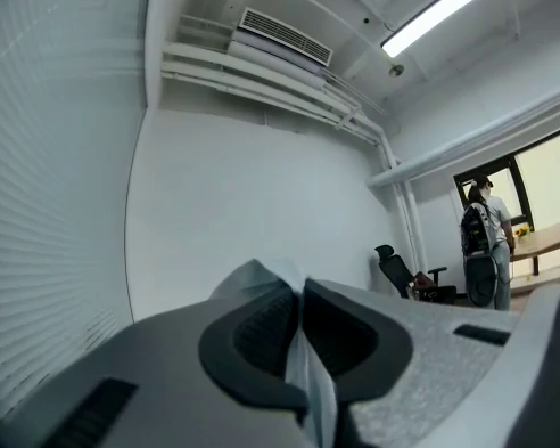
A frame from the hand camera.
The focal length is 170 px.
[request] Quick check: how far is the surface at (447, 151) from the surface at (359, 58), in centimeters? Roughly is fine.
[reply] approximately 157 cm
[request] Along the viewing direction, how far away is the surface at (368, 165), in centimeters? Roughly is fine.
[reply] approximately 260 cm
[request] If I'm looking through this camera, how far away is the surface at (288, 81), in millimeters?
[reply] approximately 1287 mm
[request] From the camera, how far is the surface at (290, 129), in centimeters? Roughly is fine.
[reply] approximately 191 cm
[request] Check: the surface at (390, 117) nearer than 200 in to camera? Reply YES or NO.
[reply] YES
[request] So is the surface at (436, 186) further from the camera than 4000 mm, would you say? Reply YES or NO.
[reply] NO
